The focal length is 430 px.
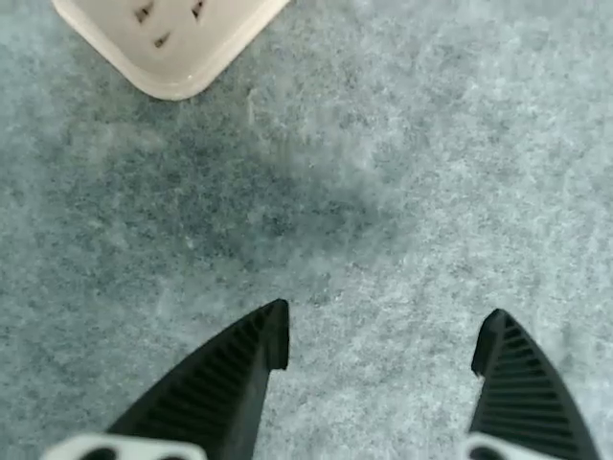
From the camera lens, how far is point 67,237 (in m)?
0.155

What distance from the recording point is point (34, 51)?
158 mm

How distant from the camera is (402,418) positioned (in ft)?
0.517

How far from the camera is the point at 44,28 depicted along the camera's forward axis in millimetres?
159

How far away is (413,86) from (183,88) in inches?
3.35

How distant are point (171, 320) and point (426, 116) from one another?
0.121 meters

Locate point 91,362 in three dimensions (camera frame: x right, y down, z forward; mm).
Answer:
(-79, 47, 153)

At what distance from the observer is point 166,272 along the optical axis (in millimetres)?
156

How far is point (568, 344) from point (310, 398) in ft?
0.322

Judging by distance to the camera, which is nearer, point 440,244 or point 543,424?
point 543,424

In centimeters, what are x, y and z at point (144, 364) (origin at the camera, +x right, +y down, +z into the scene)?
(-6.1, 4.8, 15.4)

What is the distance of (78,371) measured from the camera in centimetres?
15.2

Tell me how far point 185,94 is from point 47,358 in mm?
105

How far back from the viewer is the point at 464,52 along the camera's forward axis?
0.167 meters

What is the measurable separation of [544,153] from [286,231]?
10.3 centimetres

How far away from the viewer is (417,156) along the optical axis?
6.43 inches

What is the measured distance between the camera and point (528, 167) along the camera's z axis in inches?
6.50

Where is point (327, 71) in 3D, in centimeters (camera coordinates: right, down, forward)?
(0.4, -6.0, 16.4)

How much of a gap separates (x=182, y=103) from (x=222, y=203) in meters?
0.040

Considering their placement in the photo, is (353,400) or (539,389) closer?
(539,389)
